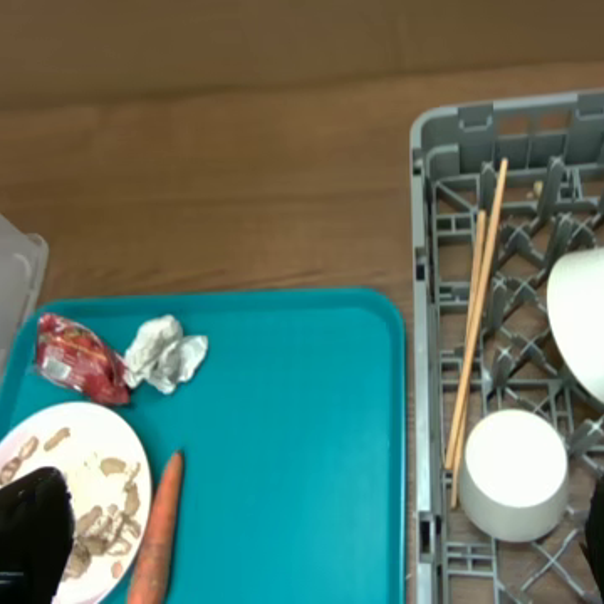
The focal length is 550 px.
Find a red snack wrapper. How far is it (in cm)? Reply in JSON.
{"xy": [76, 361], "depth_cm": 54.0}
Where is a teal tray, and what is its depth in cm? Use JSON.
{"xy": [282, 421], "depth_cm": 48.5}
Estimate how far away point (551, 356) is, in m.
0.450
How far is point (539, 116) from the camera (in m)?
0.456
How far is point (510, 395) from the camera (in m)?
0.439
